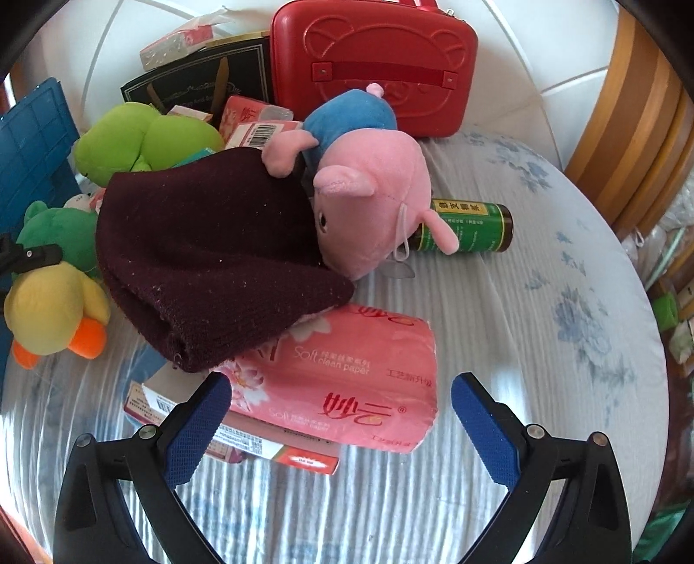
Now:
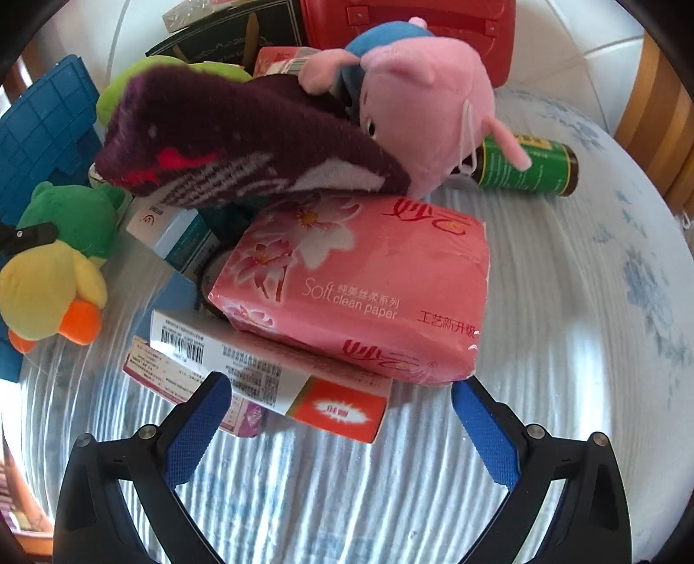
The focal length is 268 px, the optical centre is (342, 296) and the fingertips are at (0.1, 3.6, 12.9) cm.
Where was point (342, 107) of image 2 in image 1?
[299, 183]
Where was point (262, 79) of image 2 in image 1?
[230, 154]
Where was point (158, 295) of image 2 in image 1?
[141, 355]
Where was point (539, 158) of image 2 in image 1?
[474, 225]
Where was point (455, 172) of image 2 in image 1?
[391, 257]
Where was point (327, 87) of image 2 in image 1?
[288, 174]
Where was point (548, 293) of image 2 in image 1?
[475, 345]
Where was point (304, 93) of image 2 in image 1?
[267, 173]
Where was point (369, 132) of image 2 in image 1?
[321, 224]
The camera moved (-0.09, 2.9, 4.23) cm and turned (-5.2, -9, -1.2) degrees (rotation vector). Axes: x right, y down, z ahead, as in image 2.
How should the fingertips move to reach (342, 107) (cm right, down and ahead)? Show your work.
Same point in image 1: (299, 183)
Lens distortion: too large to triangulate
Estimated depth ≈ 16.1 cm
Right of the camera ≈ 0.0 cm
Down from the camera ≈ -13.9 cm
Offset = (right, down, depth) - fingertips = (0.0, -13.9, 16.1) - (0.1, 3.6, 12.9) = (-0.1, -17.5, 3.2) cm
Between the fingers? no
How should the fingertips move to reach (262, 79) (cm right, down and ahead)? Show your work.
Same point in image 1: (230, 154)
Lens distortion: too large to triangulate
Estimated depth ≈ 15.2 cm
Right of the camera ≈ -6.2 cm
Down from the camera ≈ -17.1 cm
Offset = (right, down, depth) - fingertips = (-6.2, -17.1, 15.2) - (0.1, 3.6, 12.9) = (-6.3, -20.7, 2.3) cm
Between the fingers? no
